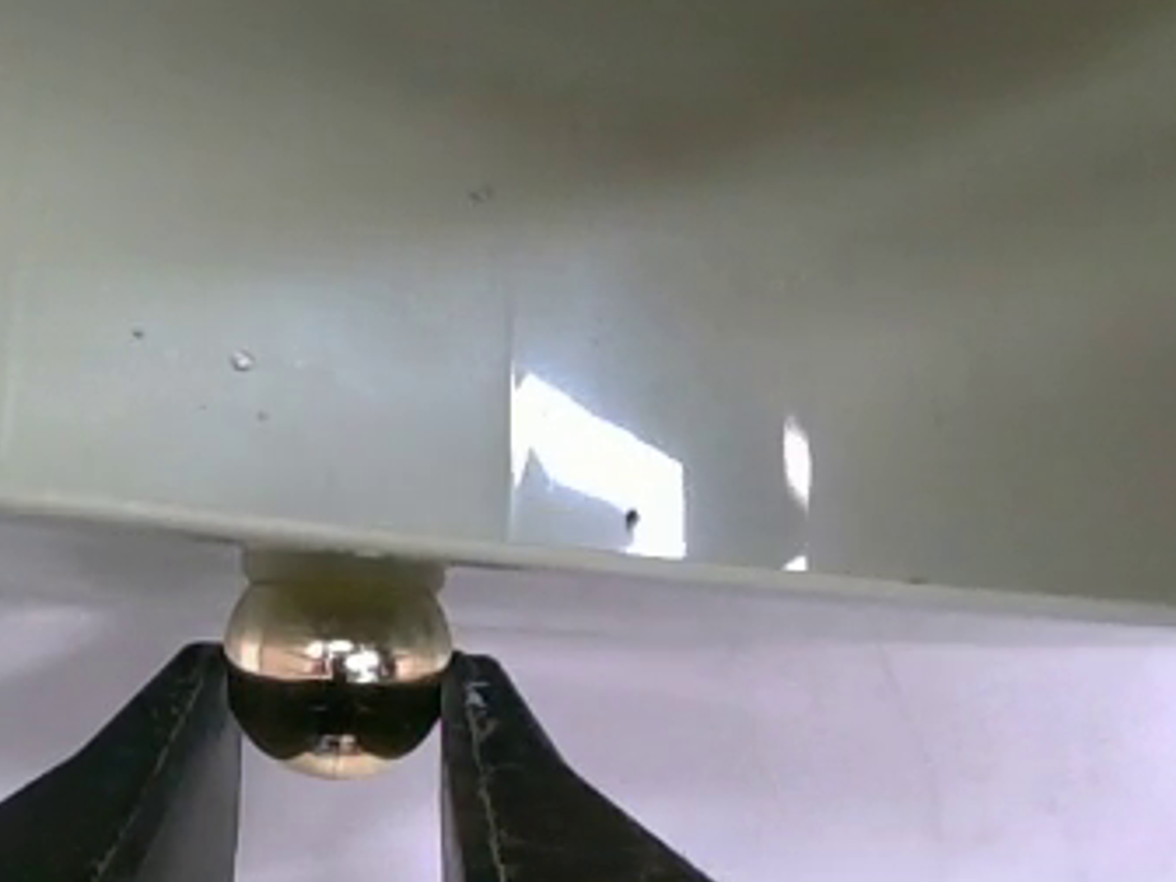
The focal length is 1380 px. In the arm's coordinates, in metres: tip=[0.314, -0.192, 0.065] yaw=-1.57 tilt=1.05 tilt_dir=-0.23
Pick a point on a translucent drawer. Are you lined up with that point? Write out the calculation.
Translucent drawer: pixel (351, 134)
Spot straight below the gripper: (340, 682)
Offset right in the picture ~ 0.018 m
Offset up in the picture ~ 0.083 m
Picture right, in the arm's axes = (cos(yaw), sin(yaw)) = (cos(-1.57), sin(-1.57)) = (0.001, -1.000)
Picture up, in the arm's axes = (-sin(yaw), cos(yaw)) = (1.000, 0.001)
Move = offset right * picture right + offset up * picture up = 0.018 * (0.001, -1.000) + 0.083 * (1.000, 0.001) = (0.083, -0.018) m
Target = tip + move = (0.314, -0.192) + (0.083, -0.018) = (0.397, -0.210) m
Distance to move = sqrt(0.083**2 + (-0.018)**2) = 0.085 m
Lined up (within 0.02 m)? 0.085 >= 0.02, so no
